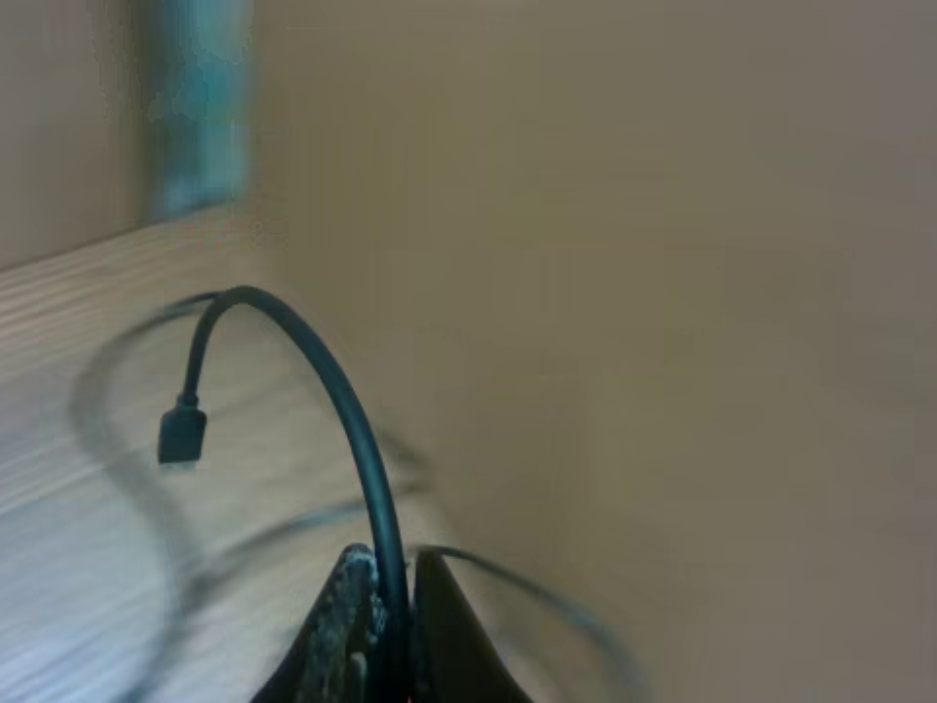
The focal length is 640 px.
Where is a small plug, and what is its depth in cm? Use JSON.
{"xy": [182, 432], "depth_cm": 41.4}
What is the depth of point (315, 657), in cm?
6.3
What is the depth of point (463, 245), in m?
0.310
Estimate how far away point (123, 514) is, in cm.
38.1
